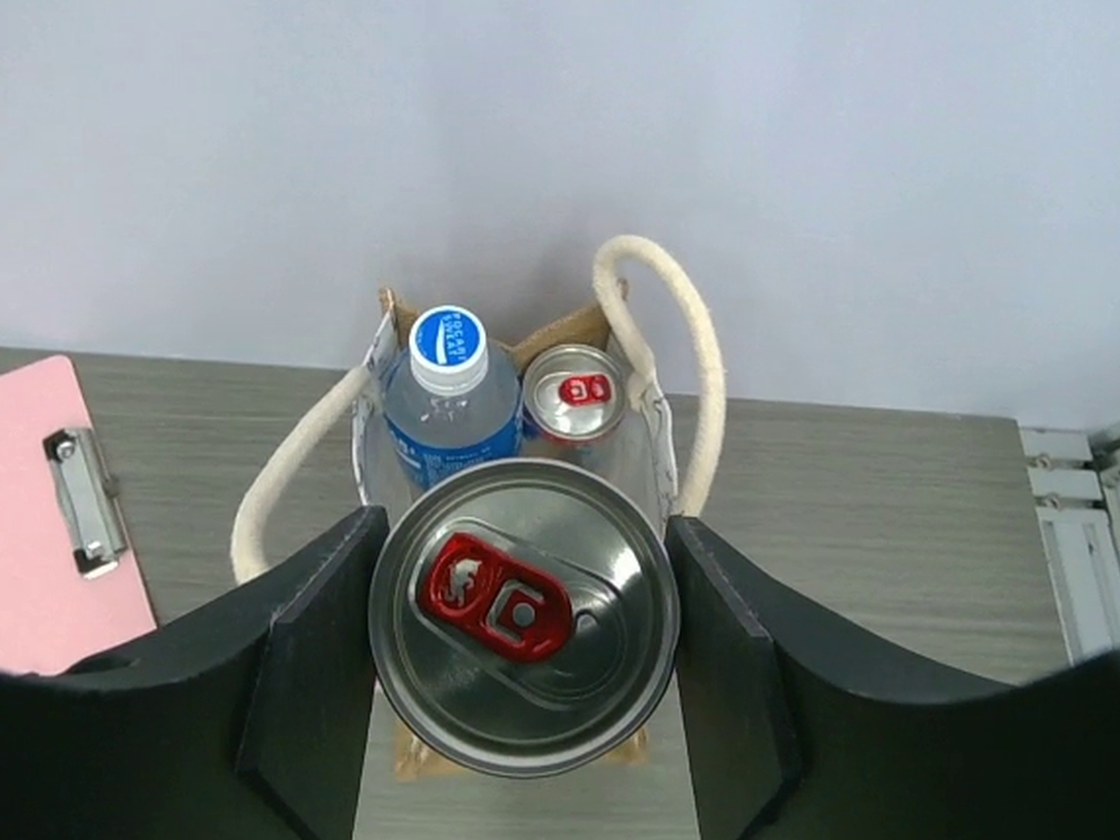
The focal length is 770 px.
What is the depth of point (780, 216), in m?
0.37
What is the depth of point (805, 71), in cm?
29.0
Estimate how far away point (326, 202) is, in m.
0.37
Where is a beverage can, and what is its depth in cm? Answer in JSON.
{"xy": [523, 645], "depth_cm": 12.0}
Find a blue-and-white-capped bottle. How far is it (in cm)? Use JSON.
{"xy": [447, 388], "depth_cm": 30.3}
